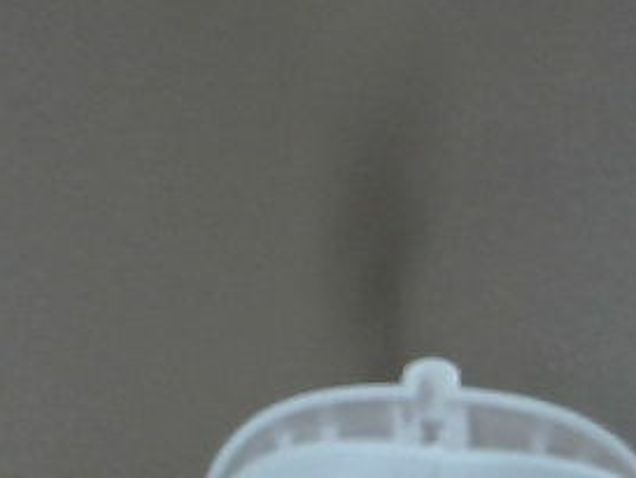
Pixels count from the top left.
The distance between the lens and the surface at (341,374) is 16.9 centimetres.
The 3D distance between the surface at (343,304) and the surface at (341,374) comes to 1.2 centimetres.
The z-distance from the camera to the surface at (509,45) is 14.5 centimetres.
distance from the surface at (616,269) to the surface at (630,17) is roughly 3.9 centimetres
